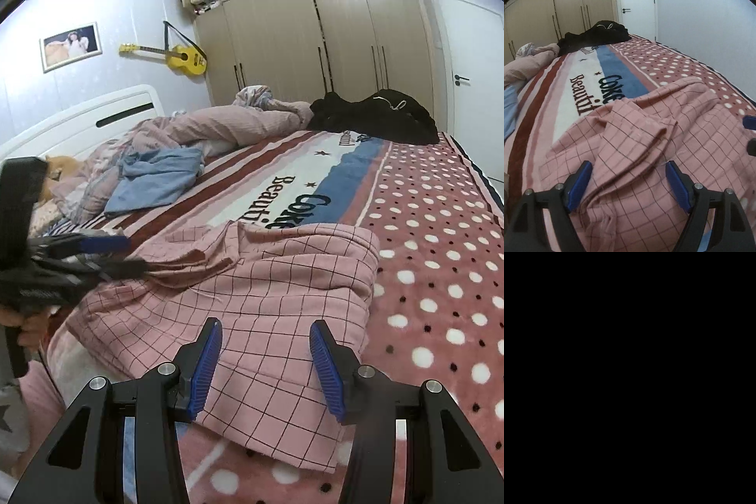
Work out how much farther pixel [196, 325] lies from the camera than pixel [225, 465] does. Answer in a sentence.
The extra depth of pixel [196, 325] over pixel [225, 465] is 0.070 metres.
Work out how much farther the pink duvet seen at [228, 124] lies from the camera than the blue garment seen at [151, 182] does. Answer in a sentence.
The extra depth of the pink duvet seen at [228, 124] over the blue garment seen at [151, 182] is 0.270 metres.
Work out how much farther pixel [81, 126] lies from the camera than pixel [226, 271] does. Answer in a sentence.
The extra depth of pixel [81, 126] over pixel [226, 271] is 0.945 metres.
